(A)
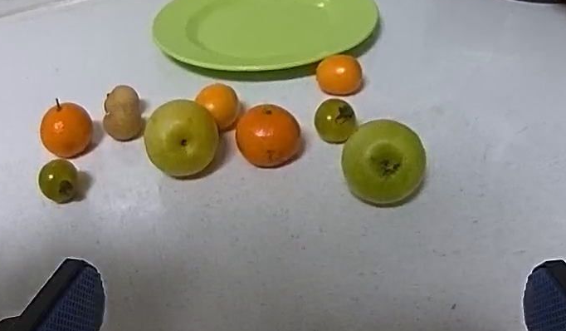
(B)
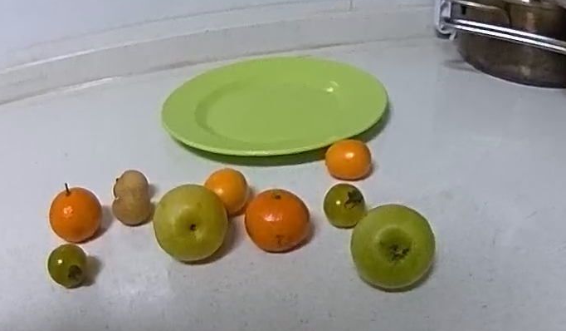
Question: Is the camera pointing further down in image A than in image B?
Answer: yes

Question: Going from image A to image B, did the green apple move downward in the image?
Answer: yes

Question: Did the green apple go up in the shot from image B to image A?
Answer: yes

